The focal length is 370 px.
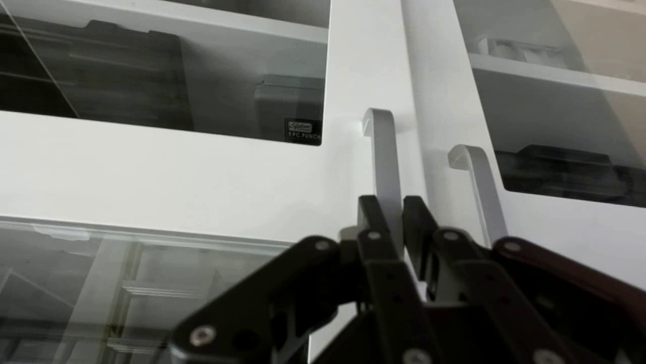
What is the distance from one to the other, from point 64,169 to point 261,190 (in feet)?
0.364

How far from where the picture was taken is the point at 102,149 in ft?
0.719

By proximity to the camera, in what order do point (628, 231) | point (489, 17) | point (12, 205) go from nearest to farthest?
point (12, 205), point (628, 231), point (489, 17)

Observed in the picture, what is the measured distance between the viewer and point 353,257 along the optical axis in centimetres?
12.3

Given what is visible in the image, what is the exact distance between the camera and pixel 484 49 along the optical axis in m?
0.618

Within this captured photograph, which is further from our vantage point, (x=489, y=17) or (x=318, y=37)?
(x=489, y=17)

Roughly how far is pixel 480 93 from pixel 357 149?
281 mm

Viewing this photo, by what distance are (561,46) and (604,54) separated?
82 mm

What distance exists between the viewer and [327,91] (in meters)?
0.267

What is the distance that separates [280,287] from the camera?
9.9 cm

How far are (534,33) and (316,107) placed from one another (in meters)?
0.431

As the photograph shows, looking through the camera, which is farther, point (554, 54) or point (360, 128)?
point (554, 54)

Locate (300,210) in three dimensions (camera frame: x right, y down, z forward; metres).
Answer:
(-0.014, 0.016, 0.212)

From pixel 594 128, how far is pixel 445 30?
28.4cm

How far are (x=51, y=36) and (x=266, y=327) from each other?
17.28 inches

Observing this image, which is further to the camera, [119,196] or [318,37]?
[318,37]

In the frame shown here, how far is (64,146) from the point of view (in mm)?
218

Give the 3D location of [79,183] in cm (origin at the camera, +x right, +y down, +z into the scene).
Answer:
(-13.6, 0.0, 20.7)

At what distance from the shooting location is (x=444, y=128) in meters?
0.280

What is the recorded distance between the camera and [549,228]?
0.246m

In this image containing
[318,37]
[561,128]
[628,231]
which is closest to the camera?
[628,231]

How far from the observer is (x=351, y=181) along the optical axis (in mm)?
226

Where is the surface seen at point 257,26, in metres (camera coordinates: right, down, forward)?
(-0.074, -0.171, 0.403)
